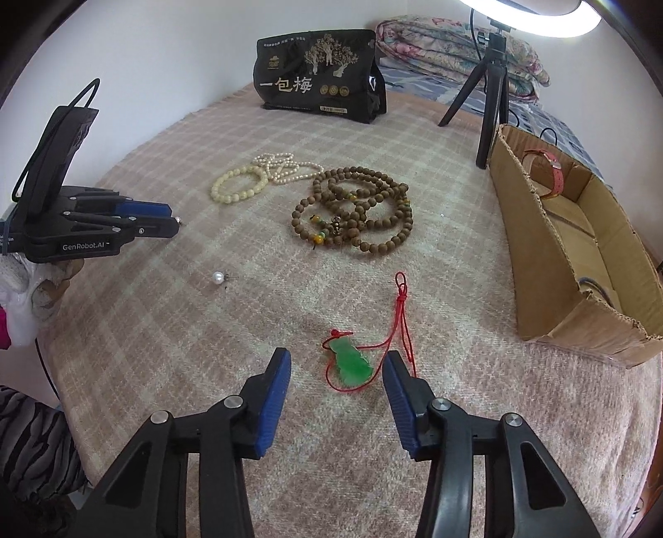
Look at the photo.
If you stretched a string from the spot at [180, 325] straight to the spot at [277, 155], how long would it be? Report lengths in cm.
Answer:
About 20.9 centimetres, straight-line.
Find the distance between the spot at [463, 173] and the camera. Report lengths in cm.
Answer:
Its depth is about 23.6 centimetres.
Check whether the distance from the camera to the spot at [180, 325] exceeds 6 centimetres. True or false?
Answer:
true
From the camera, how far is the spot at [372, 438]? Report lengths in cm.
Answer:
About 11.2 centimetres.
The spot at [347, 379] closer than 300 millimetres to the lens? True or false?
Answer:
true
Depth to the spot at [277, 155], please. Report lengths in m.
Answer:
It's 0.257 metres away.
